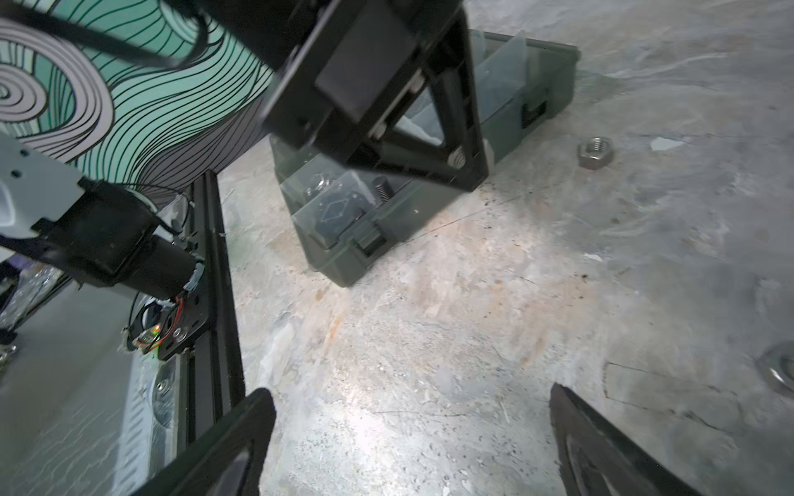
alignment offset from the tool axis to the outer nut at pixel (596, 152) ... 15.9 cm to the right; 4.7 cm up
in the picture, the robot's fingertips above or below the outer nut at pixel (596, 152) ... below
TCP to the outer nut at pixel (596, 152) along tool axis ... 17.5 cm
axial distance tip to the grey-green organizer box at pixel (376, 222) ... 16.0 cm
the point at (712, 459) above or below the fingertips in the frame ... below
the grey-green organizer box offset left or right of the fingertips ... 2.4 cm to the left
